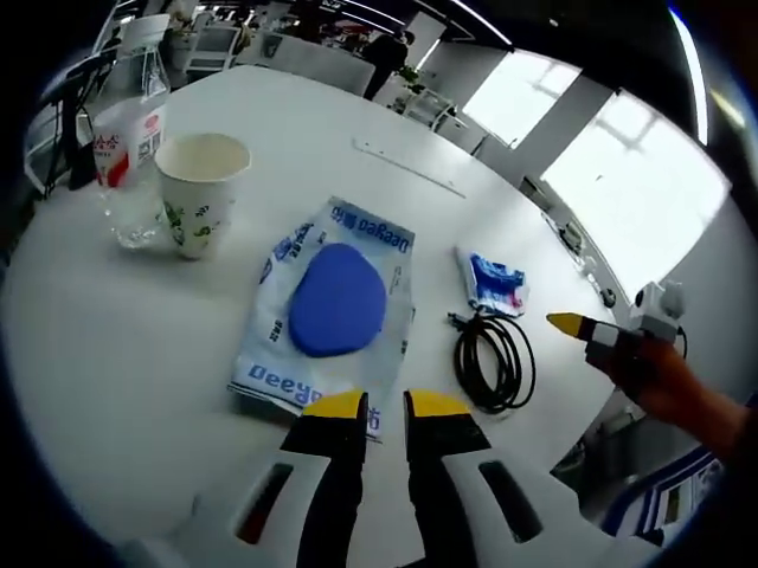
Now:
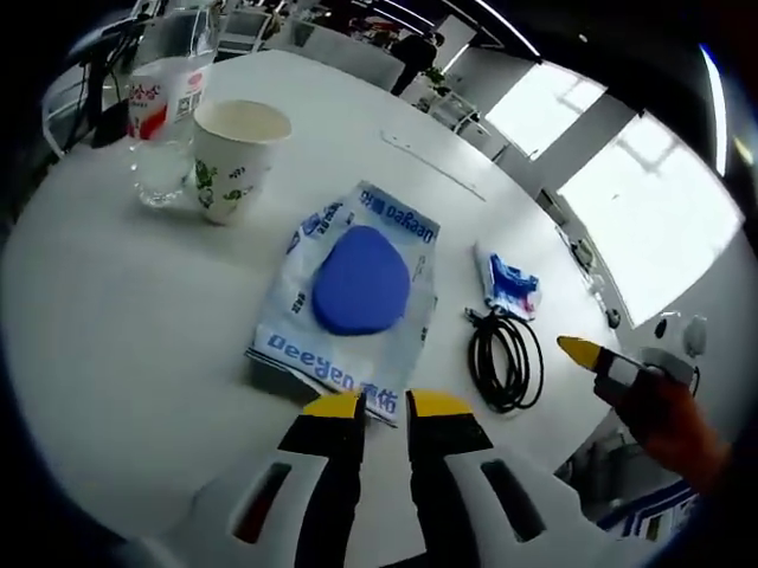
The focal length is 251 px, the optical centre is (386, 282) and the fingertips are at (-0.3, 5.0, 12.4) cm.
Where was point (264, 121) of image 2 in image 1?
[224, 155]
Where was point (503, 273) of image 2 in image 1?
[486, 272]
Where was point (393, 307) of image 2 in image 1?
[371, 322]
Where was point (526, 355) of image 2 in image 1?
[516, 353]
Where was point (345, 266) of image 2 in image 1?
[319, 288]
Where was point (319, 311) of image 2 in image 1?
[296, 337]
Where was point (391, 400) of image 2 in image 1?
[375, 416]
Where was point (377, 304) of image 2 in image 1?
[354, 322]
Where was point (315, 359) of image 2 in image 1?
[295, 385]
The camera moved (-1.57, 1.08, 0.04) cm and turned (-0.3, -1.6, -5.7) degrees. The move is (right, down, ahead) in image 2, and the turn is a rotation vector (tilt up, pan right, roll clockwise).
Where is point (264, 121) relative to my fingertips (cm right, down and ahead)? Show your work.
In image 1: (224, 155)
Lens distortion: too large to triangulate
Depth by eye ~ 13.8 cm
Right of the camera ~ -8.8 cm
Down from the camera ~ -11.7 cm
Offset = (right, down, depth) - fingertips = (-8.8, -11.7, 13.8) - (-0.3, 5.0, 12.4) = (-8.5, -16.7, 1.4) cm
Between the fingers? no
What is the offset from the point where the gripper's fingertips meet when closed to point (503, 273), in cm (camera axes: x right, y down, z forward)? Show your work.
In image 1: (486, 272)
Lens distortion: small
With the camera's turn undone = (486, 272) rotated by (0.3, 1.6, 5.7) degrees = (495, 281)
Disparity in x = 495 - 503 = -8 px, too small to triangulate
Depth by eye ~ 31.4 cm
Right of the camera ~ 15.9 cm
Down from the camera ~ -1.1 cm
Offset = (right, down, depth) - fingertips = (15.9, -1.1, 31.4) - (-0.3, 5.0, 12.4) = (16.2, -6.1, 19.0) cm
Between the fingers? no
